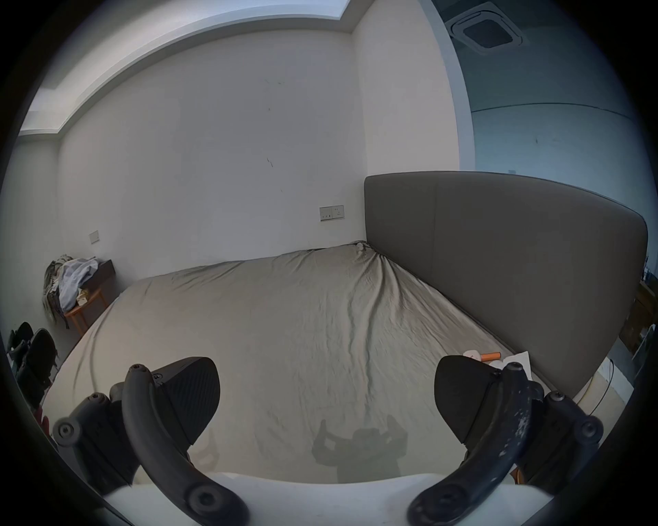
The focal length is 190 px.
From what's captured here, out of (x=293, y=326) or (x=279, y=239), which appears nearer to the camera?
(x=293, y=326)

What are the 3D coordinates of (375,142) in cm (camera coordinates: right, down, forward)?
(30.7, -80.4, 111.0)

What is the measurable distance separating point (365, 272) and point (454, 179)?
2.052ft

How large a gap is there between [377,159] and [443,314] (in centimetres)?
102.6

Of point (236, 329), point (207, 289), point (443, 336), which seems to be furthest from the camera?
point (207, 289)

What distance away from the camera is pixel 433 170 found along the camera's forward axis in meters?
0.710

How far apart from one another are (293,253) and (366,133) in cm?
102.9

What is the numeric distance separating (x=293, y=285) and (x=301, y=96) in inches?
49.59

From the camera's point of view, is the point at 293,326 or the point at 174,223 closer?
the point at 293,326

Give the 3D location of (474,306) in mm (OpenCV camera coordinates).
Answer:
(507, 149, 547)

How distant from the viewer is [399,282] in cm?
87.7

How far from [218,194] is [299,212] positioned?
584 mm

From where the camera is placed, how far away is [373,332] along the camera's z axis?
598 millimetres

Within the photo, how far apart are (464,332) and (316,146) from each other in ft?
4.367

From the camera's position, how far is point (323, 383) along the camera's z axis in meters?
0.439

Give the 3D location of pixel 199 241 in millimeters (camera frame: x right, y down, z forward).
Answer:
(-930, -156, 1197)

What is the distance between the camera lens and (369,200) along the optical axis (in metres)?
1.256

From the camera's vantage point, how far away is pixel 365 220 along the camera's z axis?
4.567 ft

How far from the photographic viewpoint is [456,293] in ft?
2.072

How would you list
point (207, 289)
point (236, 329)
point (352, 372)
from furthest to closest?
point (207, 289), point (236, 329), point (352, 372)

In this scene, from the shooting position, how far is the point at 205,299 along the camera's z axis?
0.844 m

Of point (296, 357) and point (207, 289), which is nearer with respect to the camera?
point (296, 357)

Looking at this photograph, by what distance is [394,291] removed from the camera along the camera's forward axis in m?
0.804
